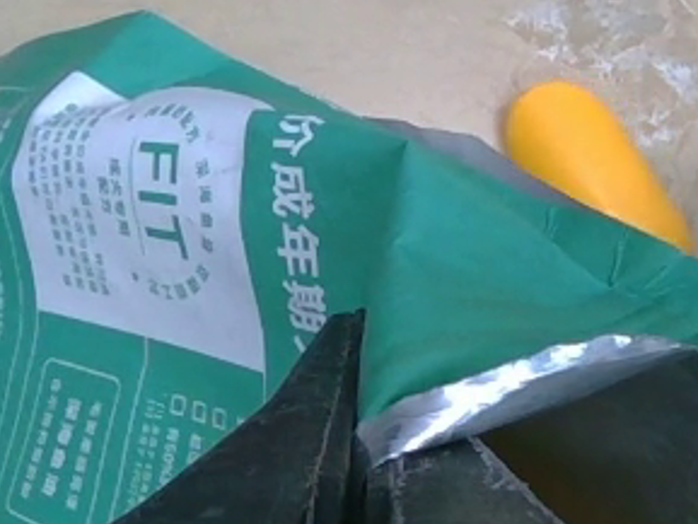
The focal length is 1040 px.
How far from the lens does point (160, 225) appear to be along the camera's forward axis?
0.209 metres

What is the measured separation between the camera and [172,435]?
20.5cm

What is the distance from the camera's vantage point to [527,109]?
471 millimetres

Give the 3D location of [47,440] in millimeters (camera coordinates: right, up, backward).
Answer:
(-62, -37, -225)

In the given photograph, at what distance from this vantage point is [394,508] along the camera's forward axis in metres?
0.085

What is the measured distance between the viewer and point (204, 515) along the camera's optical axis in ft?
0.273

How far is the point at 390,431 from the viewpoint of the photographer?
0.334 ft

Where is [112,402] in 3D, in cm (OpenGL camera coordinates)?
(-4.7, -2.8, -21.7)

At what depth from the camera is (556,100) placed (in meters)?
0.470

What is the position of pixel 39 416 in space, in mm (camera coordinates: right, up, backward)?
(-65, -32, -229)

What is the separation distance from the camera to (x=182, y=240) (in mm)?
205

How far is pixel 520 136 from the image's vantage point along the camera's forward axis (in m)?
0.474
